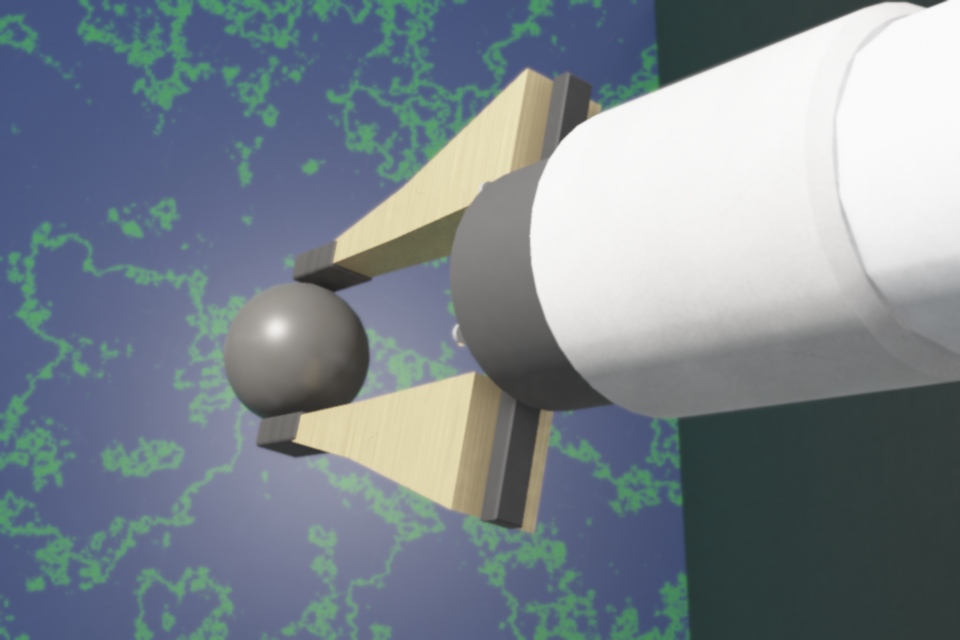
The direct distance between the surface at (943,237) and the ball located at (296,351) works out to 224 mm.
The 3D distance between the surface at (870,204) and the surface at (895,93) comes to 17 mm.
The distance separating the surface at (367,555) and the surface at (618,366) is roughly 1237 mm.
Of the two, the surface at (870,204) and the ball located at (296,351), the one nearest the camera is the surface at (870,204).
